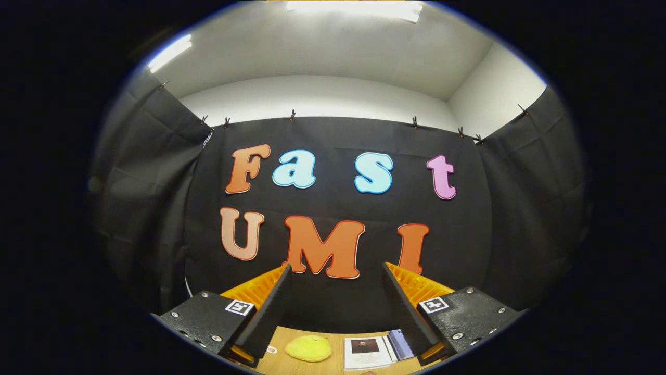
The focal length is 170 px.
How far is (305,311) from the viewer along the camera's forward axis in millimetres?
639

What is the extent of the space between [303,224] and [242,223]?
352mm

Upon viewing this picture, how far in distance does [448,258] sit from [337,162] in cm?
82.4

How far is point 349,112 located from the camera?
6.544ft

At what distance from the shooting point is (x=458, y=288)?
62.3 cm

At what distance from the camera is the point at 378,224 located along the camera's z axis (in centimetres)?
76.1

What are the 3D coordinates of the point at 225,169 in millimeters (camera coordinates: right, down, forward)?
(-725, -187, 920)

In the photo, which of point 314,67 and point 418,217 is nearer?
point 418,217

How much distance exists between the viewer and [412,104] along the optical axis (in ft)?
7.213

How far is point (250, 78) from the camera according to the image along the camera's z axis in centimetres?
209.5

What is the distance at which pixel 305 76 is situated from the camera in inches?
84.49

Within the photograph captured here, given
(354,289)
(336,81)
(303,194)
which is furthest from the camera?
(336,81)

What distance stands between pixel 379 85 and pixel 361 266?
2991mm

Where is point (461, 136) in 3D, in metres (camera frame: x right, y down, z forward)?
(0.917, -0.488, 0.949)

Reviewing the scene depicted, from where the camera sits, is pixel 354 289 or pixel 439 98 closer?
pixel 354 289

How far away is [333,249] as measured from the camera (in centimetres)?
73.2

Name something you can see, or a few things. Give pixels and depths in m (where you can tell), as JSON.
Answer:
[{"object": "pale room wall", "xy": [322, 96], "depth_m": 2.028}, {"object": "black cloth wall", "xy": [156, 209]}, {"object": "light strip", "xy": [169, 52]}]

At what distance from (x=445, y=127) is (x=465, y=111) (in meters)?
0.624
